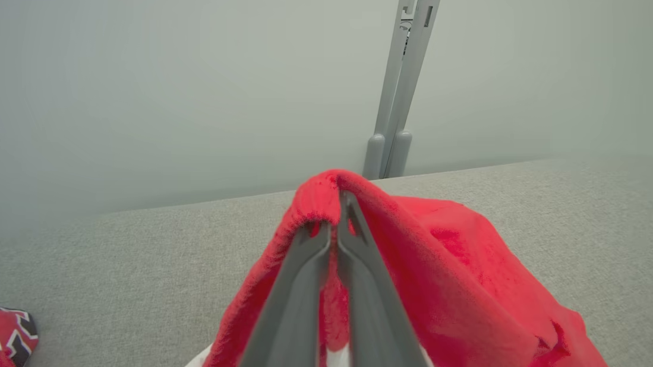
How far would I have to move to get from the spot at (466, 89) to the spot at (107, 75) in a straight line in cm? Round it. -> 69 cm.
How far do you reckon the spot at (141, 63) is from the spot at (193, 40) in cm? Round it. -> 9 cm.
Which is at less depth: the spot at (619, 241) or the spot at (466, 89)? -> The spot at (619, 241).
